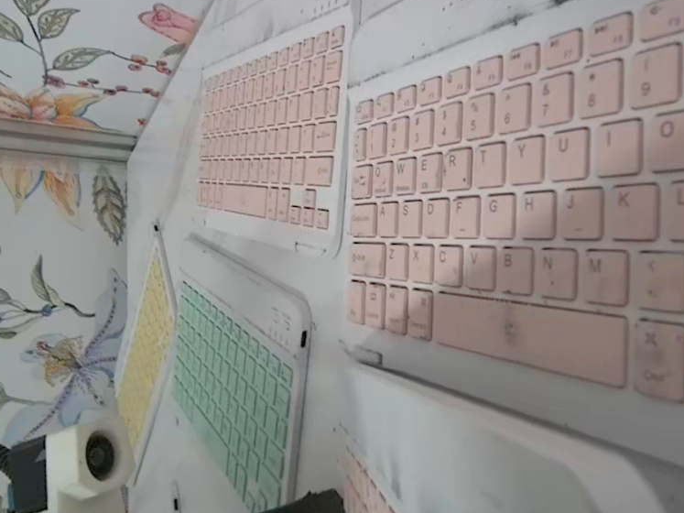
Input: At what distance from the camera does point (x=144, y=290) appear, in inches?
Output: 26.3 in
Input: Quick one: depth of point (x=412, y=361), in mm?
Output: 248 mm
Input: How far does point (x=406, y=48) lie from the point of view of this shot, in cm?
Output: 25.3 cm
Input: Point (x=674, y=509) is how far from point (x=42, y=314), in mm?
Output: 770 mm
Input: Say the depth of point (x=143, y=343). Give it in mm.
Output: 658 mm
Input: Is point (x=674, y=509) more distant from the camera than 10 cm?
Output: yes
